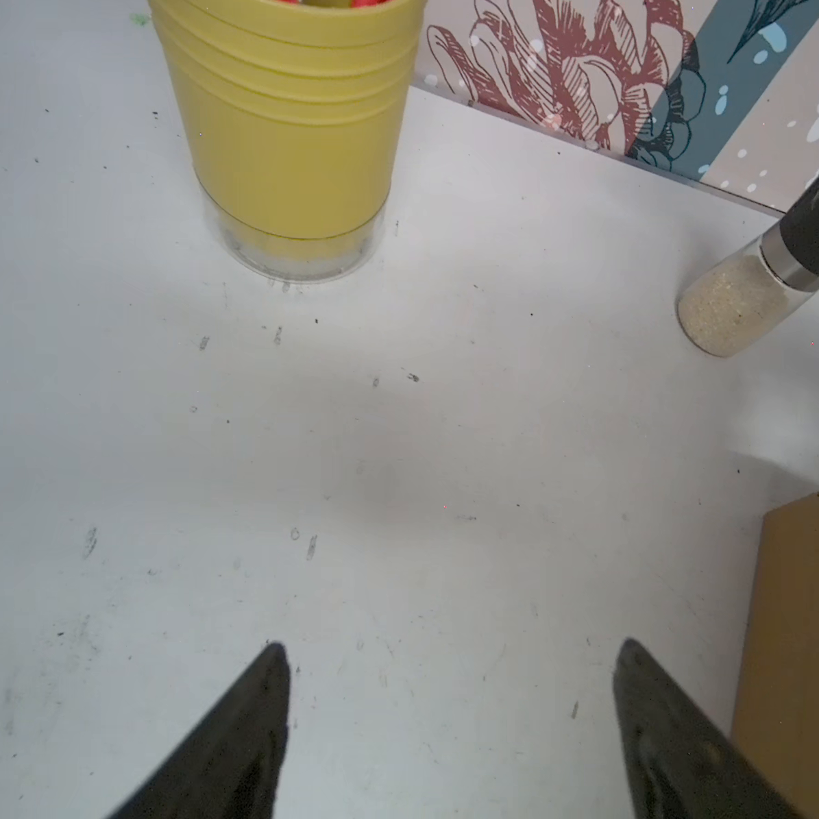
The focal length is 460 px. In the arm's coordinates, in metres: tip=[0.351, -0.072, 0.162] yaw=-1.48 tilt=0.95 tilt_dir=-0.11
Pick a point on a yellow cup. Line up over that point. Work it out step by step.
Yellow cup: at (290, 77)
Going straight down, the gripper lands at: (361, 650)
Gap right in the image ≈ -0.056 m
Gap up in the image ≈ 0.185 m
Image right, in the arm's axes = (cos(yaw), sin(yaw)) = (cos(-1.48), sin(-1.48)) = (0.091, -0.996)
Image up, in the arm's axes = (-sin(yaw), cos(yaw)) = (0.996, 0.091)
Move = gap right * image right + gap up * image up = -0.056 * (0.091, -0.996) + 0.185 * (0.996, 0.091) = (0.179, 0.073) m
New position = tip + move = (0.351, -0.072) + (0.179, 0.073) = (0.530, 0.001) m
Length of the move = sqrt(0.179^2 + 0.073^2) = 0.193 m
Lined up already (within 0.02 m)? 0.193 >= 0.02, so no
